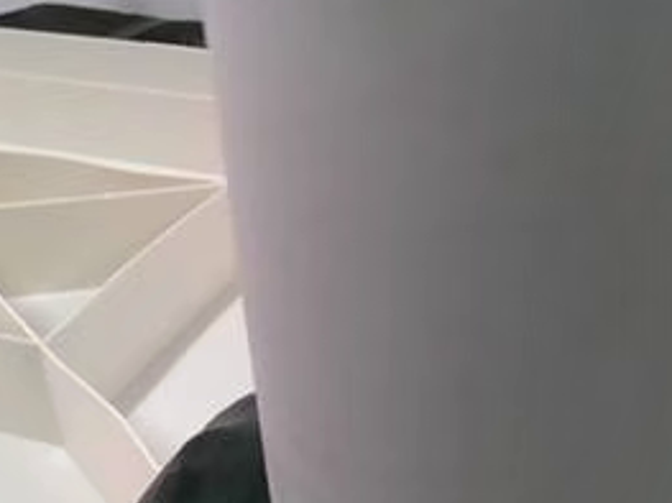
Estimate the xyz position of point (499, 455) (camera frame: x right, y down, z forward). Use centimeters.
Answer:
(0.8, 1.0, 5.1)

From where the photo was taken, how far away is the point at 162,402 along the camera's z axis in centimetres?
31.8

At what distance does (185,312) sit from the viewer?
1.178ft

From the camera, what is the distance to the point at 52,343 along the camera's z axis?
0.313 m

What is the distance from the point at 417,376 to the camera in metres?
0.051

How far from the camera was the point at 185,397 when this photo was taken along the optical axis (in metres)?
0.321

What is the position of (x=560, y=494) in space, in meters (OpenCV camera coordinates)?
(0.011, 0.012, 0.050)

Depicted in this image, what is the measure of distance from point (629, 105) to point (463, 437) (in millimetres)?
18

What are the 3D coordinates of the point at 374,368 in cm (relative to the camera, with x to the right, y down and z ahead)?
(0.2, 0.6, 5.2)

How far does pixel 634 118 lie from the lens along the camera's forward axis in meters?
0.048

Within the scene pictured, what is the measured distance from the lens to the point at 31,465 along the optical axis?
307 mm

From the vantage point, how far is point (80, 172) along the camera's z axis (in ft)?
1.565

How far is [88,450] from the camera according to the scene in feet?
0.996
